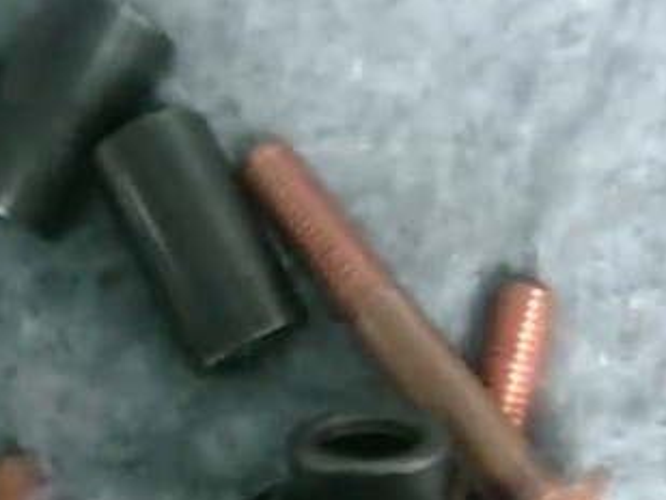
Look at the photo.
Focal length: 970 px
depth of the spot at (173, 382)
146 mm
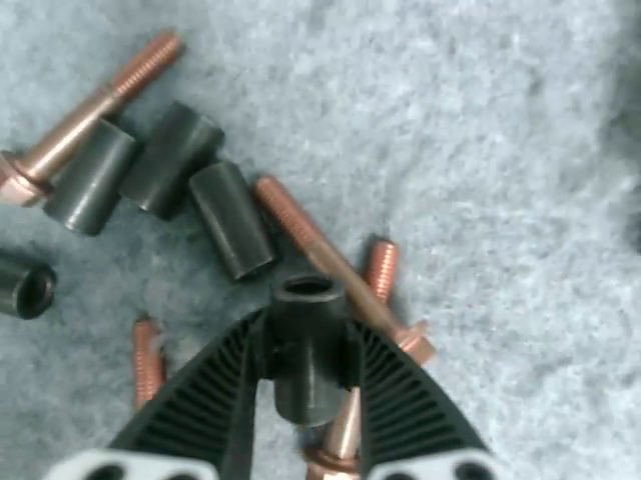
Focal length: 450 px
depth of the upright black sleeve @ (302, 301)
106 mm
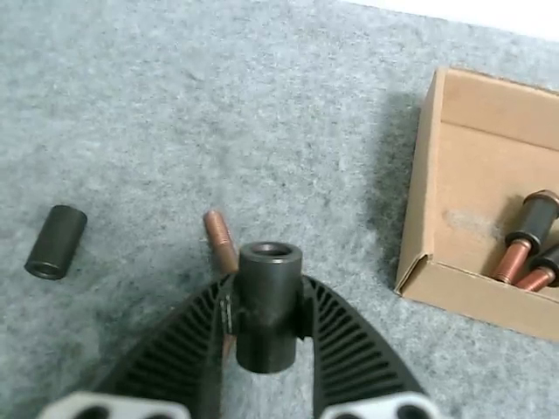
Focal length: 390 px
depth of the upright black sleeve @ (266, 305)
115 mm
